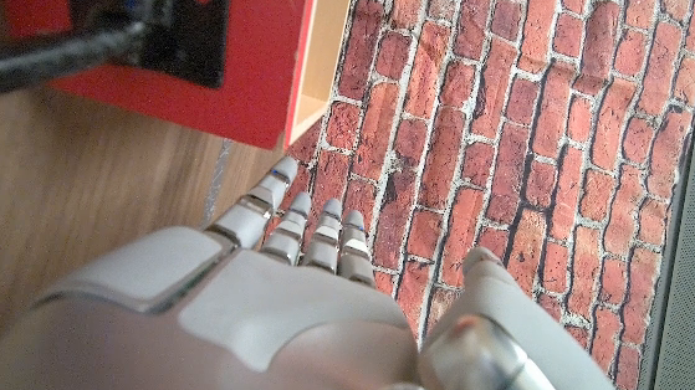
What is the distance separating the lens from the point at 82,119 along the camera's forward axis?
4.88 inches

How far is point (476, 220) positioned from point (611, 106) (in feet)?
1.21

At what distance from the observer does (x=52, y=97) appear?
110 millimetres

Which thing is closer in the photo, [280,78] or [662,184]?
[280,78]

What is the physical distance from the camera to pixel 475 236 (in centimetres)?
54.7

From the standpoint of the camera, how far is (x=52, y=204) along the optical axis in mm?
119

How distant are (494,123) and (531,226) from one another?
209 millimetres

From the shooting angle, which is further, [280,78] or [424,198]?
[424,198]

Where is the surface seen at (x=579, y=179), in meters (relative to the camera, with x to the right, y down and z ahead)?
(0.487, -0.030, 0.559)

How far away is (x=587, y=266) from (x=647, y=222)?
0.17 meters

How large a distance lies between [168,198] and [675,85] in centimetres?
92.0

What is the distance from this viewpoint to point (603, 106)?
0.56 metres

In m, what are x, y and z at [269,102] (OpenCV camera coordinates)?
(-0.026, -0.029, 0.095)

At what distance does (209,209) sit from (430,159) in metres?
0.42

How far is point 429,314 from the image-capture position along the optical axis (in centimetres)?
54.8

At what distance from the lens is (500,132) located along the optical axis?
0.55 m

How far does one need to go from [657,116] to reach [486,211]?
42.1cm

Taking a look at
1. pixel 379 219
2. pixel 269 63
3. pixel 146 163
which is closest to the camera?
pixel 269 63

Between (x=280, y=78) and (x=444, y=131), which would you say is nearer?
(x=280, y=78)

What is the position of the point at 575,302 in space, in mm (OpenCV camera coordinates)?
(470, 205, 548)

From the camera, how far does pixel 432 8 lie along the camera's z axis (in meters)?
0.55

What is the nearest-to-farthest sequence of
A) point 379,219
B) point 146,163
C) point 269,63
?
1. point 269,63
2. point 146,163
3. point 379,219

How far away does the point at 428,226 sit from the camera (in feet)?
1.80
